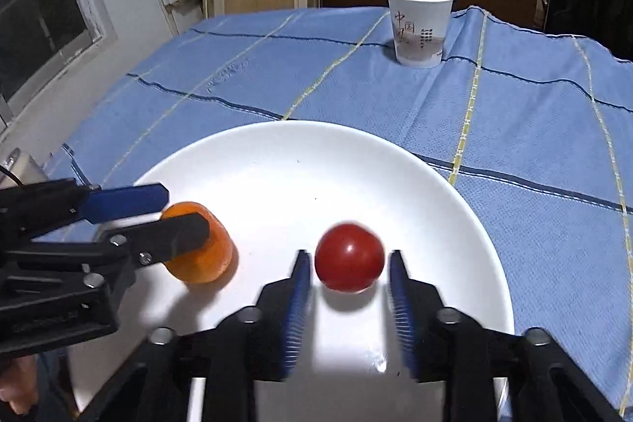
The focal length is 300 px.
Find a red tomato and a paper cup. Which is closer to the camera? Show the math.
Red tomato: pixel (349, 256), depth ≈ 11.6 cm
Paper cup: pixel (420, 24), depth ≈ 26.6 cm
Compare the depths: 11.6 < 26.6
Answer: red tomato
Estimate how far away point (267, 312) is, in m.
0.082
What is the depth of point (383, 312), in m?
0.146
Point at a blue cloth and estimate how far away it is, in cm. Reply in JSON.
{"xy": [568, 143], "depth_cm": 22.0}
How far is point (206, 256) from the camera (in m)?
0.137
